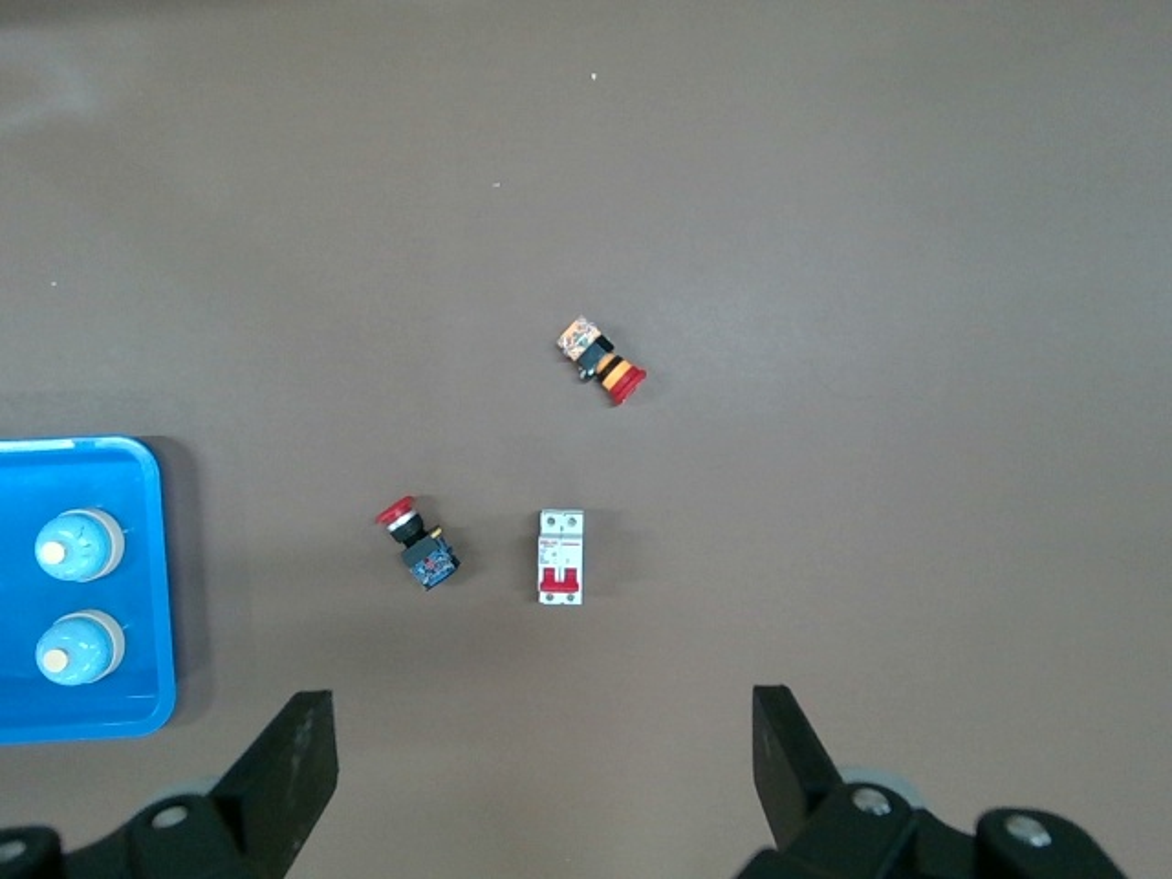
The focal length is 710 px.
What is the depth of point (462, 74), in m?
0.616
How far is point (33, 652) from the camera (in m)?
0.638
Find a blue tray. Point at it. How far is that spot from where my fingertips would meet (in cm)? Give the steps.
Where the fingertips would meet: pixel (543, 700), depth: about 16.4 cm
Blue tray: pixel (50, 477), depth: about 62.9 cm
Forward = object depth - fingertip depth = 62.9 - 16.4 = 46.5 cm
Right of the fingertips: about -47.3 cm
Down from the fingertips: about -2.9 cm
Total distance = sqrt(forward^2 + right^2 + down^2) = sqrt(46.5^2 + (-47.3)^2 + (-2.9)^2) = 66.4 cm
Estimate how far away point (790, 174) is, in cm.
62.0
